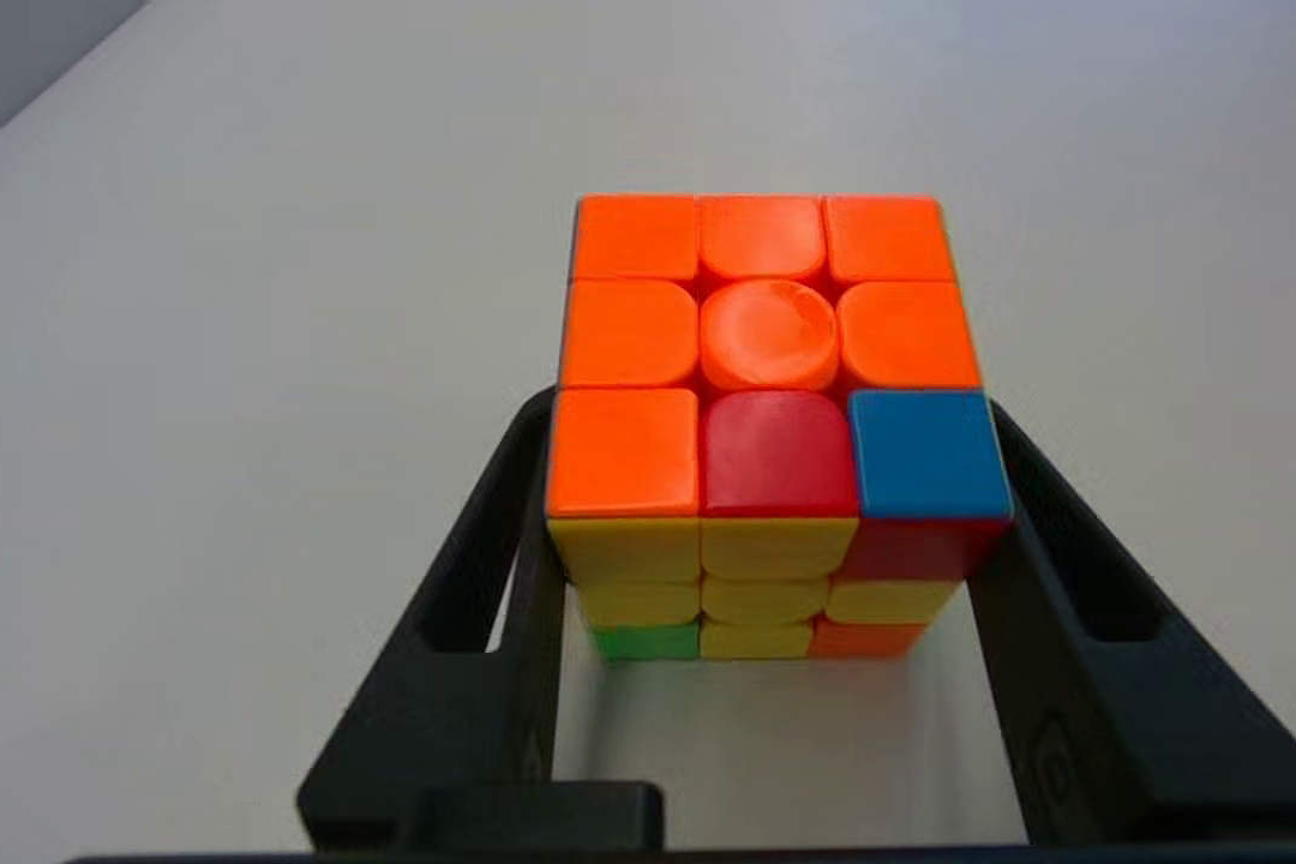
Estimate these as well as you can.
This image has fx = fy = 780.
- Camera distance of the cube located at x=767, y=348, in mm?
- 106 mm
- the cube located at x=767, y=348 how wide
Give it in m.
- 0.057 m
